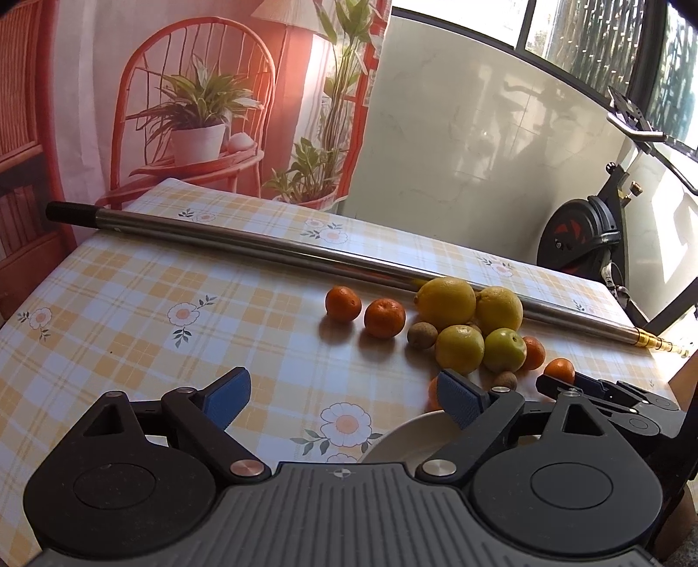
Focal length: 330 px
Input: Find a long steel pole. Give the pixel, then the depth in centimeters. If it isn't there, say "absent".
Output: <262, 244>, 35 centimetres
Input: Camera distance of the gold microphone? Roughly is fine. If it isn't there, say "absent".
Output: absent
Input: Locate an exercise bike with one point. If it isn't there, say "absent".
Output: <580, 236>
